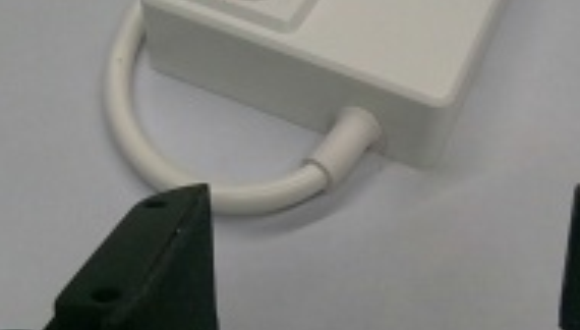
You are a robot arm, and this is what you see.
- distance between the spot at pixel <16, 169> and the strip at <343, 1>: 96 millimetres
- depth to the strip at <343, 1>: 182 millimetres
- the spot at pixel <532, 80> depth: 197 millimetres
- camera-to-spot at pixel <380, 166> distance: 178 millimetres
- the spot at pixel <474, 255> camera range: 161 millimetres
